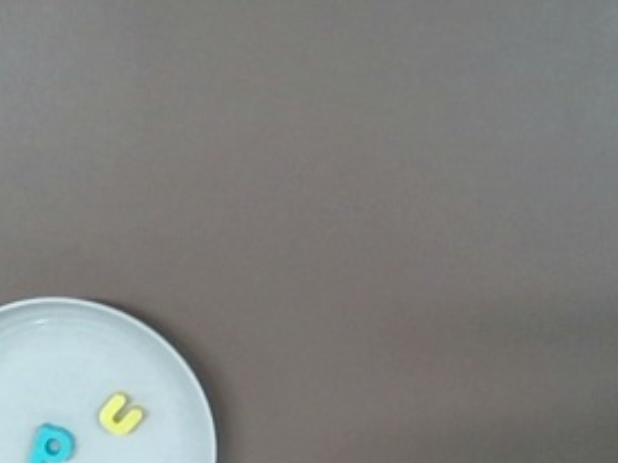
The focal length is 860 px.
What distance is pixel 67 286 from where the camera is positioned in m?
0.538

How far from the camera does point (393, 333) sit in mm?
557

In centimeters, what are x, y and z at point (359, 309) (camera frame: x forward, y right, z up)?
(55.4, 3.2, -5.0)

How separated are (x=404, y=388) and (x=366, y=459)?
54 mm

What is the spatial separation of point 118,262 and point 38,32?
147 millimetres

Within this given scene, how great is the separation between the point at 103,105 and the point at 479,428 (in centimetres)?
31.9

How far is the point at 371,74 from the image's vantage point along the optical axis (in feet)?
1.775

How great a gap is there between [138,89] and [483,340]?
269 millimetres

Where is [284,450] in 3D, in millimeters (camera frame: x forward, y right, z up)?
(559, -16, -146)

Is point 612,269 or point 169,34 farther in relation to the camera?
point 612,269

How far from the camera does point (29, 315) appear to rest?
0.525 meters

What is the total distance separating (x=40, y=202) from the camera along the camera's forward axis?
53.2 centimetres

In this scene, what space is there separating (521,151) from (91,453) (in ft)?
1.098

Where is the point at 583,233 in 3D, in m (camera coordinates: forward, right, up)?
(0.561, 0.171, -0.003)

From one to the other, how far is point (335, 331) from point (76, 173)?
192 millimetres

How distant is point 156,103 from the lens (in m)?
0.532

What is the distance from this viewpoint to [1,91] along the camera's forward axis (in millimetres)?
524

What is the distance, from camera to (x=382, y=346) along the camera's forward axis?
55.7 centimetres

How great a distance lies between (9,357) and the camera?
20.99 inches
